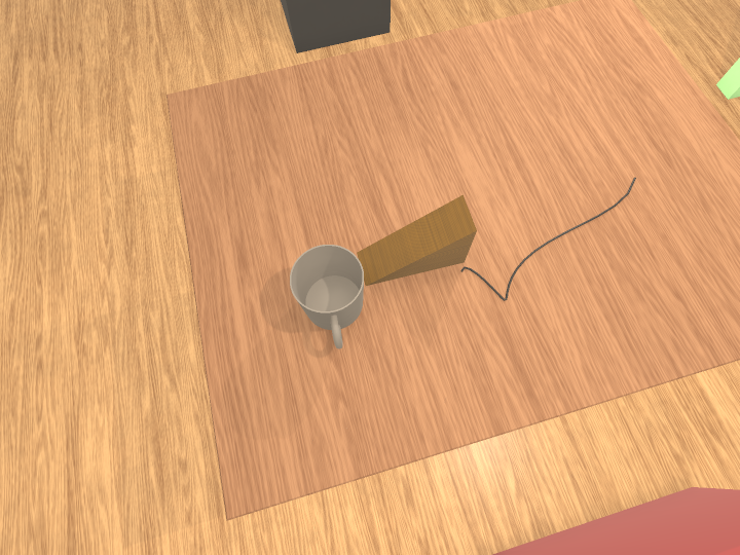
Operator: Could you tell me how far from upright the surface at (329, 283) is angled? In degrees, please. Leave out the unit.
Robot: 89
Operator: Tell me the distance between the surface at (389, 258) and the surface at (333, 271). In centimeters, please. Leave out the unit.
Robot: 8.8
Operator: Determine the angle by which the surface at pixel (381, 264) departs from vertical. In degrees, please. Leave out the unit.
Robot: 57
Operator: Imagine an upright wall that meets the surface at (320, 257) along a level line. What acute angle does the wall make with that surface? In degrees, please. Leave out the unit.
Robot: 3
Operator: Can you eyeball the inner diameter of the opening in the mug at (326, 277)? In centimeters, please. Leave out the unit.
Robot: 9.6
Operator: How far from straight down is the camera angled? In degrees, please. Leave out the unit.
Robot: 23
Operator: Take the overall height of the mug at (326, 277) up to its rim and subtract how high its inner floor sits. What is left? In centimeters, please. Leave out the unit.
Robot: 9.3
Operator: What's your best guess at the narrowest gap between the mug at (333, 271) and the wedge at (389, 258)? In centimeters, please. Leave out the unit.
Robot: 1.0
